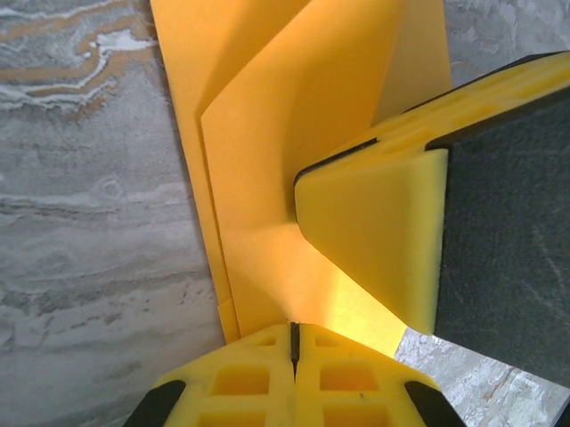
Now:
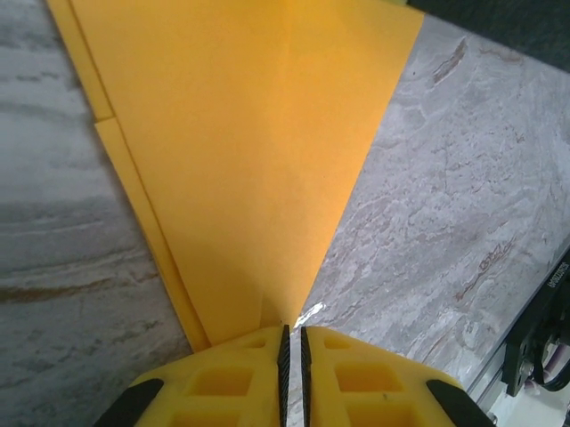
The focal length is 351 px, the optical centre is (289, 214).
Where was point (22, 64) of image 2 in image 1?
[75, 317]
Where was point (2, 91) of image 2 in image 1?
[60, 339]
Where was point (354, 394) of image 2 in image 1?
on the gripper
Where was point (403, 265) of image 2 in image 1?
hidden
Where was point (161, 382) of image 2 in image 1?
on the gripper
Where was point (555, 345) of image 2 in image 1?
out of view
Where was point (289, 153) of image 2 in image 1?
[293, 316]
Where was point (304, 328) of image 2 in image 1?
on the gripper
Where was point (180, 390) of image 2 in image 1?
on the gripper
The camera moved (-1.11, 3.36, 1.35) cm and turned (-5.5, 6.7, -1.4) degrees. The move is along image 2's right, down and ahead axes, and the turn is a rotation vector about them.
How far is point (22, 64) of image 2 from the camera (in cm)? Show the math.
Same point in image 1: (75, 317)
Lens distortion: small
Corrected for the turn = (75, 317) rotated by (5.5, -6.7, 1.4) degrees = (18, 282)
Disparity in y = 282 - 64 = 218 px
Pixels from centre = 282 - 214 = 68 px
Depth = (focal length × move down - pixels from centre × move ahead) / disparity = (351 × 3.36 - 68 × 1.35) / 218 = (1179.36 - 91.8) / 218 = 1087.56 / 218 = 5.0 cm
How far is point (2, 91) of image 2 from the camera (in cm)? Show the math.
Same point in image 1: (60, 339)
Lens distortion: small
Corrected for the turn = (60, 339) rotated by (5.5, -6.7, 1.4) degrees = (2, 305)
Disparity in y = 305 - 91 = 214 px
Pixels from centre = 305 - 214 = 91 px
Depth = (focal length × move down - pixels from centre × move ahead) / disparity = (351 × 3.36 - 91 × 1.35) / 214 = (1179.36 - 122.85) / 214 = 1056.51 / 214 = 4.9 cm
